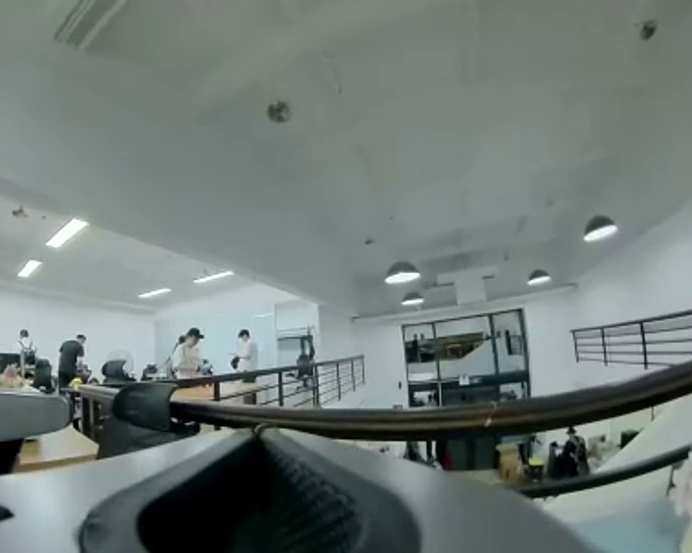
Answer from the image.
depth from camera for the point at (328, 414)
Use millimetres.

Approximately 723 millimetres.

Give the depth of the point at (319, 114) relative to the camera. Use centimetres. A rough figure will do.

Approximately 257 centimetres.

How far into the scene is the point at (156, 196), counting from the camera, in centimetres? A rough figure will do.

Approximately 187 centimetres.

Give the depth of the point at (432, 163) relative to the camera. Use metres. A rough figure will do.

Approximately 3.46 metres.

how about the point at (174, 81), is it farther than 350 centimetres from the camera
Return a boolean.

False

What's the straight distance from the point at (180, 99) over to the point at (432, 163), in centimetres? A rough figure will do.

Approximately 294 centimetres.

